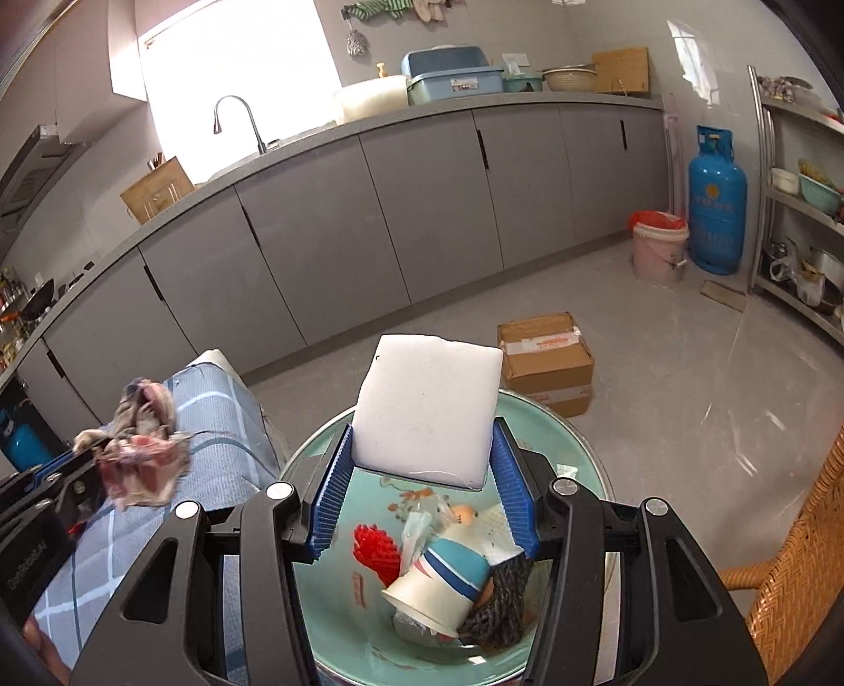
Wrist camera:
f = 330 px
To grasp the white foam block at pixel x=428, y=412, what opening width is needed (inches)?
I'd estimate 2.0 inches.
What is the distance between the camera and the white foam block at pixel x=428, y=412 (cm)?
The white foam block at pixel x=428, y=412 sits about 11.5 centimeters away.
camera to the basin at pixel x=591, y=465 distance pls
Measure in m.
Somewhere near 0.158 meters.
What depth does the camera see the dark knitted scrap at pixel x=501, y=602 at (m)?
The dark knitted scrap at pixel x=501, y=602 sits about 0.182 meters away.
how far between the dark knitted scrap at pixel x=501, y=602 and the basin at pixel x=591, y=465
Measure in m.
Roughly 0.131 meters in a straight line.
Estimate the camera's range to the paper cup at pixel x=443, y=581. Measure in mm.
Estimated at 191 millimeters.
